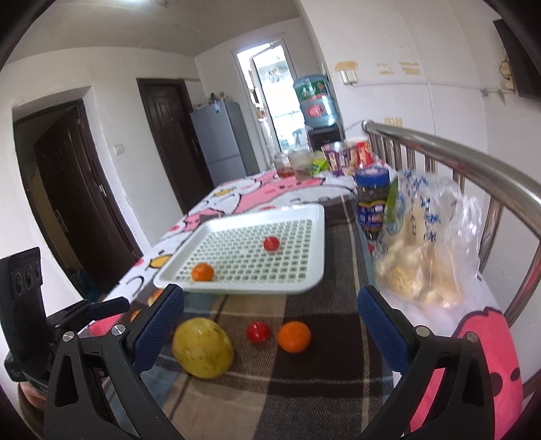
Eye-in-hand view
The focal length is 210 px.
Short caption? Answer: Robot gripper over a table of produce
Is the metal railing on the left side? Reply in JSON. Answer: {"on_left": false, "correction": "the metal railing is on the right side"}
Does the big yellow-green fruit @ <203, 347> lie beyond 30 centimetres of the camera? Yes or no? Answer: no
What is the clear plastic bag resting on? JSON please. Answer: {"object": "clear plastic bag", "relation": "on", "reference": "table"}
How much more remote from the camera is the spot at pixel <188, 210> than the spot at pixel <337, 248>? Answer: 196.9 centimetres
